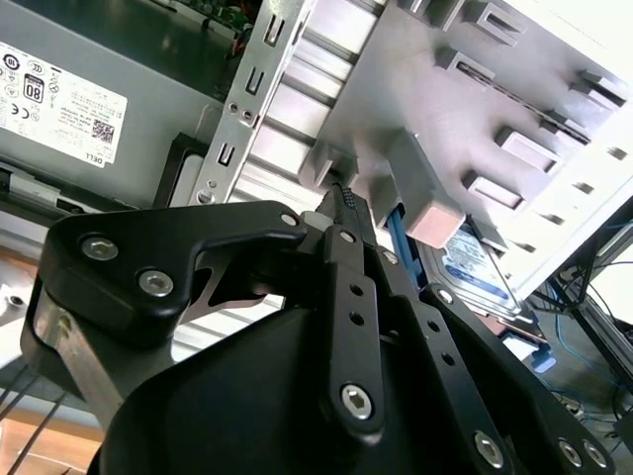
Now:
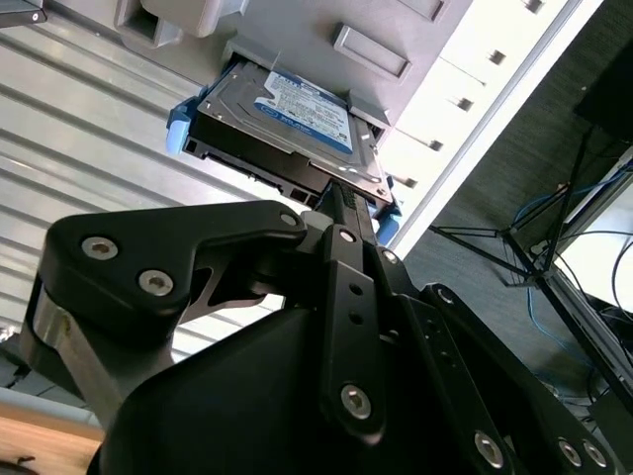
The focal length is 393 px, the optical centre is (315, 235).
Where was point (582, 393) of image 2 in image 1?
[607, 409]
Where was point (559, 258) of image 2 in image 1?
[589, 286]
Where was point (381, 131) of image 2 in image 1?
[502, 253]
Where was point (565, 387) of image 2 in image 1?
[590, 404]
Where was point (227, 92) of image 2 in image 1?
[431, 263]
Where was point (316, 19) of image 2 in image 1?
[454, 168]
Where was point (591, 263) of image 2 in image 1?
[620, 291]
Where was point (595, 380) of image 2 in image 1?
[621, 397]
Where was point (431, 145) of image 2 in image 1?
[525, 247]
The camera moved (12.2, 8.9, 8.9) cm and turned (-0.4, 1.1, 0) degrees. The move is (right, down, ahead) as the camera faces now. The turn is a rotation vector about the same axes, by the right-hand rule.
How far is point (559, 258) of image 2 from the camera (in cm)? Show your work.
In image 1: (589, 286)
Lens distortion: small
Without the rotation = (589, 286) rotated by (0.4, -1.1, 0) degrees = (578, 283)
Parallax in y = 283 - 258 = 25 px
Pixels from centre = 283 - 235 = 48 px
Depth = (focal length × move down - pixels from centre × move ahead) / parallax = (393 × 8.9 - 48 × 8.9) / 25 = (3497.7 - 427.2) / 25 = 3070.5 / 25 = 122.8 cm
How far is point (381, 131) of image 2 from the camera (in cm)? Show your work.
In image 1: (502, 253)
Lens distortion: small
Without the rotation = (502, 253) rotated by (0.4, -1.1, 0) degrees = (493, 250)
Parallax in y = 250 - 131 = 119 px
Pixels from centre = 250 - 235 = 15 px
Depth = (focal length × move down - pixels from centre × move ahead) / parallax = (393 × 8.9 - 15 × 8.9) / 119 = (3497.7 - 133.5) / 119 = 3364.2 / 119 = 28.3 cm
